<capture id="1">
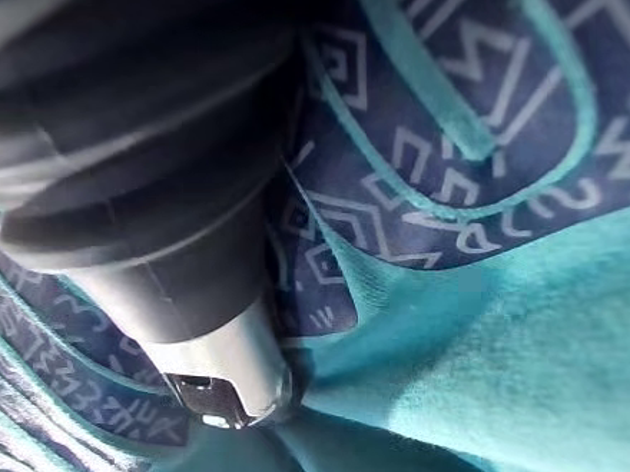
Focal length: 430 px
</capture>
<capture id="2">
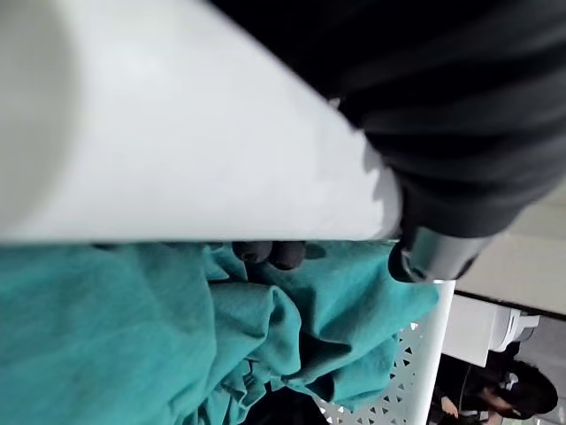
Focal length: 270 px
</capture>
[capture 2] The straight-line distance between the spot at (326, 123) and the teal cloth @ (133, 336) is 0.093 metres.
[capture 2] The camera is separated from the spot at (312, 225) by 0.070 metres.
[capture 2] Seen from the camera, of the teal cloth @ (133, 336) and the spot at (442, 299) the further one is the spot at (442, 299).
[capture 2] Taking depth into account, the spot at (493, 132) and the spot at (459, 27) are 0.015 metres apart.
